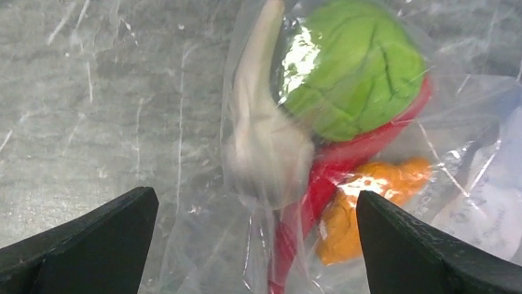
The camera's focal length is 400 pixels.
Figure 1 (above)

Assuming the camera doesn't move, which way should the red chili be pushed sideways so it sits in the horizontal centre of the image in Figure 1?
Left.
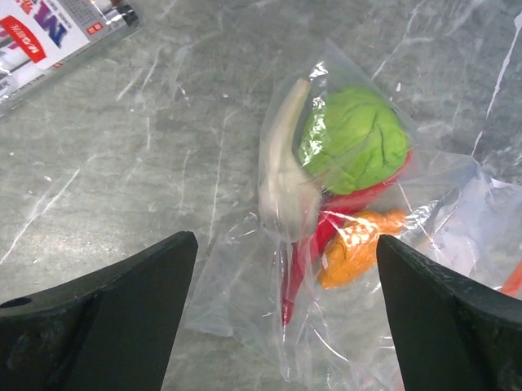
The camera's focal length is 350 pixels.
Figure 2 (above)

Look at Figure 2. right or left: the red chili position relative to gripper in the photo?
Right.
